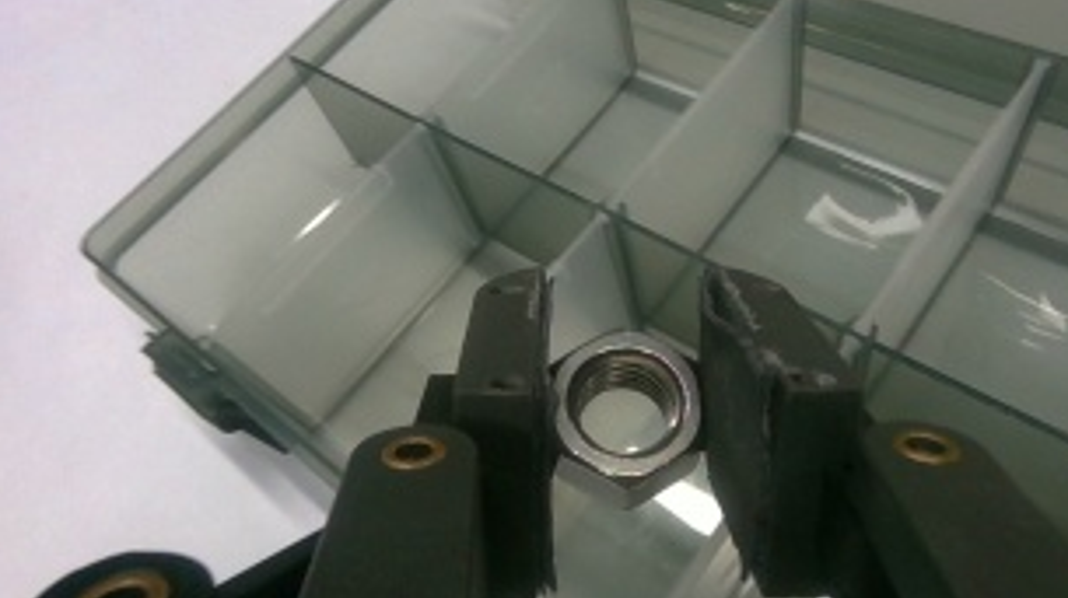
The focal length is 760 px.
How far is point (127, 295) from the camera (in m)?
0.153
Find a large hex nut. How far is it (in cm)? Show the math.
Location: (625, 361)
Edges: (628, 333), (628, 505)
Span in pixels = 505 - 333 = 172 px
True span ~ 2.2 cm
Distance from the camera = focal length * true span / span in pixels = 760 * 2.2 / 172 = 9.7 cm
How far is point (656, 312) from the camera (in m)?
0.159
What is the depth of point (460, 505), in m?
0.066
